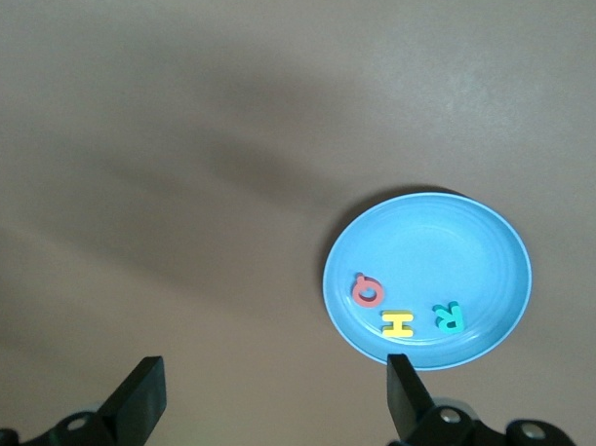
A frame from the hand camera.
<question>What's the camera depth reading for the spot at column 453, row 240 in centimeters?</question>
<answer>36.5 cm</answer>
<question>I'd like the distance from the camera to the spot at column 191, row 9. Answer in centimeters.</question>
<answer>33.3 cm</answer>
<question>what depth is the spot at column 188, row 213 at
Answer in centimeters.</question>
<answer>40.0 cm</answer>
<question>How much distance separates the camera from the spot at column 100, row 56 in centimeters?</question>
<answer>35.7 cm</answer>
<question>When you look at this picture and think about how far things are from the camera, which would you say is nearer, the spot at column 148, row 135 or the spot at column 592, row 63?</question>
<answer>The spot at column 592, row 63</answer>
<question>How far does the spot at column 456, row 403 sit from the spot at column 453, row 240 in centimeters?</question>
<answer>21.1 cm</answer>
